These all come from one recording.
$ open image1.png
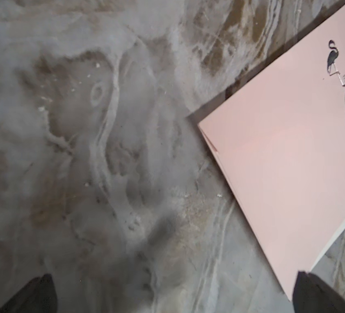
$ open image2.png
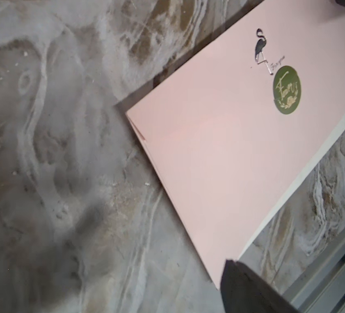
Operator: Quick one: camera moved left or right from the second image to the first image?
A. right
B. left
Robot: B
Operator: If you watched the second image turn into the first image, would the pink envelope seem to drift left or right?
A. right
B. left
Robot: A
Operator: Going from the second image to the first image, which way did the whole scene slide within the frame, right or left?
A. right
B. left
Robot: A
